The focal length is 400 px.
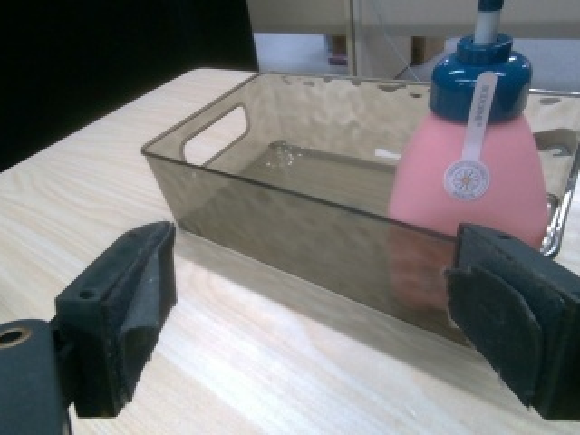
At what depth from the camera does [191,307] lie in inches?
10.39

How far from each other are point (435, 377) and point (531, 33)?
142.4 centimetres

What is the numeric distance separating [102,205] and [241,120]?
18.9 centimetres

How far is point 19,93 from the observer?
2.972ft

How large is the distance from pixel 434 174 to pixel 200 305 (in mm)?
172

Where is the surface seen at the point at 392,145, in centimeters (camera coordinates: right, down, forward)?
(8.7, -6.1, 34.0)

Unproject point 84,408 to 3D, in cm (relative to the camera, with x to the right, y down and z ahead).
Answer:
(-3.7, 3.4, 6.8)

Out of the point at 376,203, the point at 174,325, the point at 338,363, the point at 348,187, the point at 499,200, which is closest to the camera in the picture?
the point at 499,200

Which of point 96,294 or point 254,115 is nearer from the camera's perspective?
point 96,294

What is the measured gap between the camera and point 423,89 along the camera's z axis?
298 mm

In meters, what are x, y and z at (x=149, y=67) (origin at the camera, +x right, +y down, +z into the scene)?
(-0.456, -0.486, 1.259)

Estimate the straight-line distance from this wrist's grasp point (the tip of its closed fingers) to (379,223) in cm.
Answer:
8.3

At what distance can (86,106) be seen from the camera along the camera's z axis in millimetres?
1082

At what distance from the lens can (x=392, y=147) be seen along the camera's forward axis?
0.341m

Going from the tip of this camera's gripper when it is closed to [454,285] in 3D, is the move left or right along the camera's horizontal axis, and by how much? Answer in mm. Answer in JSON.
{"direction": "right", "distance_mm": 35}

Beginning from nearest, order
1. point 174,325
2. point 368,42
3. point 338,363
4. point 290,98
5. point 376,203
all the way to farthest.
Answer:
point 338,363 < point 174,325 < point 376,203 < point 290,98 < point 368,42

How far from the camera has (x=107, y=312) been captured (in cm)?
6.4

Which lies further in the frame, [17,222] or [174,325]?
[17,222]

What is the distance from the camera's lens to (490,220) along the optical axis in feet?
0.558

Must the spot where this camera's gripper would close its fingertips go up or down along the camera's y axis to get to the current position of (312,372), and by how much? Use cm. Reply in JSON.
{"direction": "down", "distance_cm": 7.8}

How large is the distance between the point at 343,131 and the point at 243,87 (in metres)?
0.098

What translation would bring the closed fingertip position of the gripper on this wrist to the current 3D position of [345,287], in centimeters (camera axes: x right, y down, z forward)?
(2.9, 3.6, 12.8)

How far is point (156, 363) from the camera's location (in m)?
0.235

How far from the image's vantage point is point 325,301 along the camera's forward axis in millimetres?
249

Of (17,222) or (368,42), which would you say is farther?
(368,42)

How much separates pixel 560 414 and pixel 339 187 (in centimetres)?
27.2

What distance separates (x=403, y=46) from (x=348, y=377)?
1.913 metres
